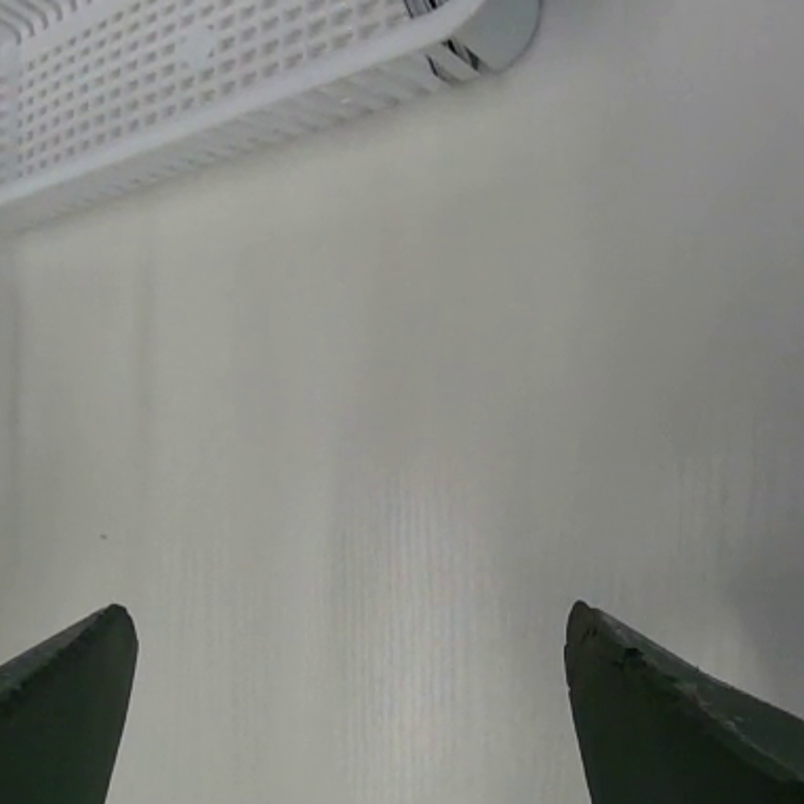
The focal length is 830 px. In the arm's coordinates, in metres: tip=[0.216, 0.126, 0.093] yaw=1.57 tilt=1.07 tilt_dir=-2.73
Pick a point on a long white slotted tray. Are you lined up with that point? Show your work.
Long white slotted tray: pixel (41, 106)
Going straight down, the gripper lands at: (535, 604)
Error right in the image ≈ -0.209 m
Error up in the image ≈ 0.196 m
Image right, in the arm's axes = (cos(yaw), sin(yaw)) = (cos(1.57), sin(1.57)) = (0.001, 1.000)
Image up, in the arm's axes = (-sin(yaw), cos(yaw)) = (-1.000, 0.001)
Move = error right × image right + error up × image up = -0.209 × (0.001, 1.000) + 0.196 × (-1.000, 0.001) = (-0.196, -0.209) m
New position = tip + move = (0.216, 0.126) + (-0.196, -0.209) = (0.020, -0.083) m
Distance to move = √((-0.196)² + (-0.209)²) = 0.287 m
Lined up (within 0.02 m)? 0.287 ≥ 0.02, so no
